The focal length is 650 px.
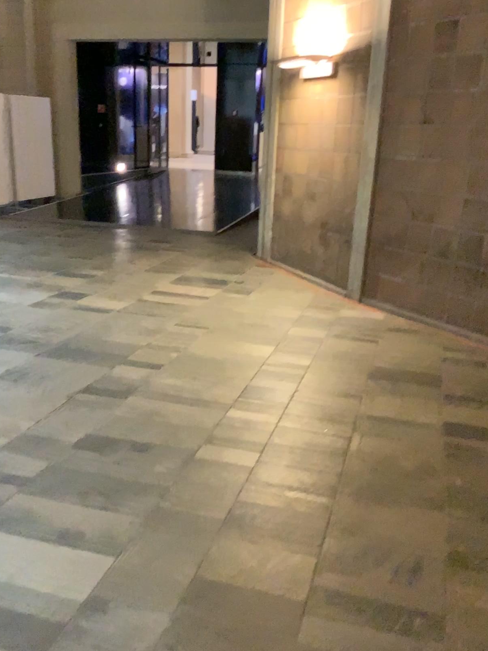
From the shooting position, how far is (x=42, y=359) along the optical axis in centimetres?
430

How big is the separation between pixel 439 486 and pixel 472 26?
134 inches

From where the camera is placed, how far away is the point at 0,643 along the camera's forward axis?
194 cm

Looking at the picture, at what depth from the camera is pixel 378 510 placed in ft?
9.09

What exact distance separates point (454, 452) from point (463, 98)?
278 cm

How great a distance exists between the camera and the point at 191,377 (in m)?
4.13

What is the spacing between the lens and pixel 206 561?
237 cm

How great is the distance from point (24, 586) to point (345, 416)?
205 cm

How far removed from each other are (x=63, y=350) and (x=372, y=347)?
2288 millimetres

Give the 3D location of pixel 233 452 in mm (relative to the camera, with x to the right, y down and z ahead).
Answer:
(-52, 636, 3202)

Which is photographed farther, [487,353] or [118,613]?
[487,353]

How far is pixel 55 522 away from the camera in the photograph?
256cm

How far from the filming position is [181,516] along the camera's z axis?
2.64 meters

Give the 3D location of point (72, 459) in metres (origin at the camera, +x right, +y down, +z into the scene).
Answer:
(-0.82, 0.64, 3.06)

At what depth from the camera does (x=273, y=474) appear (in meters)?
3.02

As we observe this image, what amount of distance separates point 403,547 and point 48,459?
165 cm

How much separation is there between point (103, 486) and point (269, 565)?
0.87m

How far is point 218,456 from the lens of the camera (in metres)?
3.16

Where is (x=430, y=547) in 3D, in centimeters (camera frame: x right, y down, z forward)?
(73, 87, 254)
